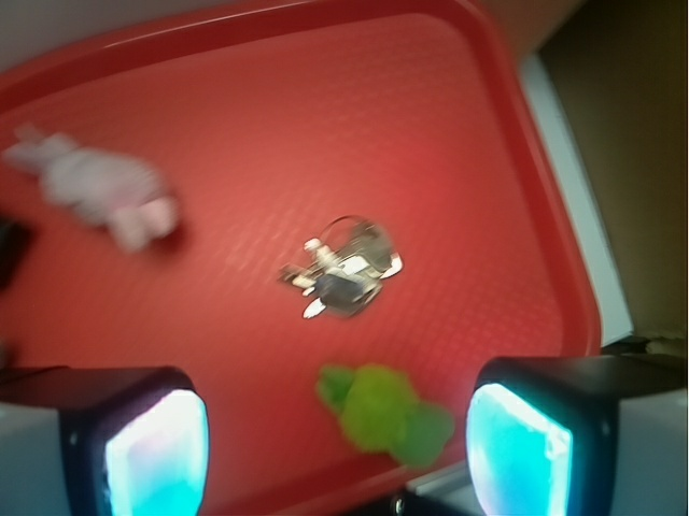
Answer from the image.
What's the depth to the point at (57, 296)?
Answer:
~0.202 m
Give me the direct distance from the point at (492, 46) to the point at (255, 448).
Answer:
~0.313 m
Depth reading at the point at (75, 264)?
Answer:
~0.205 m
Give me the range from the camera to the point at (255, 448).
Answer:
~0.206 m
What's the range from the camera to the point at (83, 270)?
Answer:
~0.206 m
The point at (212, 234) to the point at (311, 233), how far?
Answer:
~0.061 m
how about the point at (212, 234), is it farther than 0.3 m from the camera
Write 1 for yes and 0 for no.
Answer:
0
